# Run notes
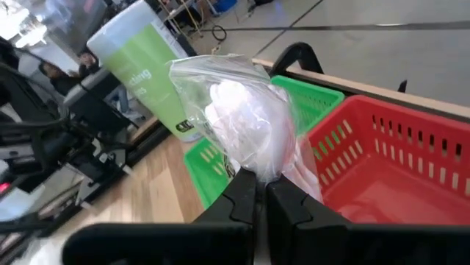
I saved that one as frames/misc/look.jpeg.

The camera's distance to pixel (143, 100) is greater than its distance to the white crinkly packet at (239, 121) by 27.6 centimetres.
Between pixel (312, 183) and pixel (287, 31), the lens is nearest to pixel (312, 183).
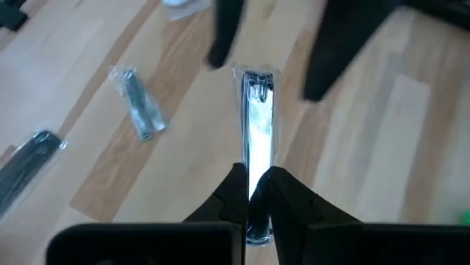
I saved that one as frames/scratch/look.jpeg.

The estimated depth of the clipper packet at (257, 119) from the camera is 11.1 centimetres.
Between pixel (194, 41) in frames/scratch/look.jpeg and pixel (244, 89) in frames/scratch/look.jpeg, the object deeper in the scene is pixel (194, 41) in frames/scratch/look.jpeg.
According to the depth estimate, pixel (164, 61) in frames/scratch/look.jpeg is 28.1 centimetres from the camera.
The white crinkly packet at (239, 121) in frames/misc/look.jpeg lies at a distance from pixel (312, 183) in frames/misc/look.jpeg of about 4.7 centimetres.
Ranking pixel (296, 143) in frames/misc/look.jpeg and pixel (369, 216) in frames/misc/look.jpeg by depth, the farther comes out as pixel (369, 216) in frames/misc/look.jpeg.
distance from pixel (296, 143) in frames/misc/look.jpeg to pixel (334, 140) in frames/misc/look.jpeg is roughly 10.6 centimetres
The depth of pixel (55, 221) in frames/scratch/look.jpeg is 22.9 centimetres.
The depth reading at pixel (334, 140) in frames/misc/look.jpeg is 19.8 centimetres.
